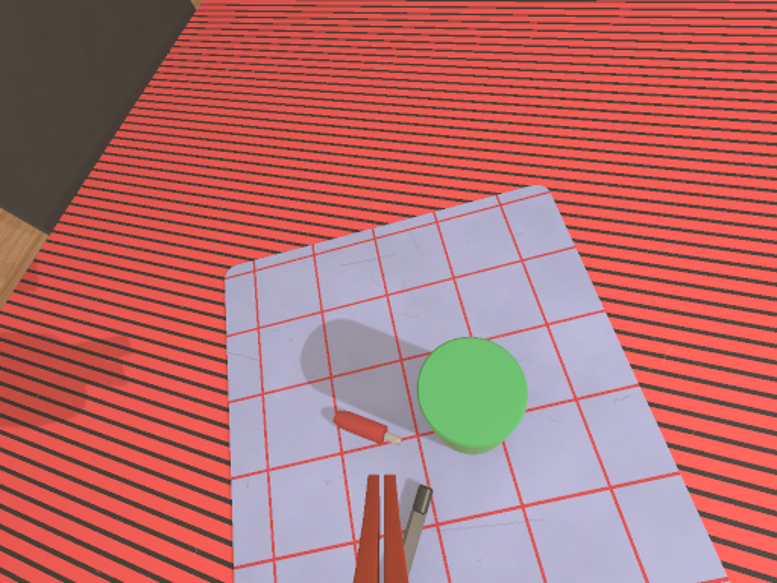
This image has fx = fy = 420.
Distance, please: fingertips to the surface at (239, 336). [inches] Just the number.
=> 9.9
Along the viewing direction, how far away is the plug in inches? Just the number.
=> 10.4
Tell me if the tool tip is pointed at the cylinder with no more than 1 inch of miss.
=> No.
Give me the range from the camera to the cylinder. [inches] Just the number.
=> 7.9
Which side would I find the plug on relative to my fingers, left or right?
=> left
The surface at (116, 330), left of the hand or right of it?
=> left
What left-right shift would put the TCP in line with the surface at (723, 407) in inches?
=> right: 7.9
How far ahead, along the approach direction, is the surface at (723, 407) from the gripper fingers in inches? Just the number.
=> 5.5
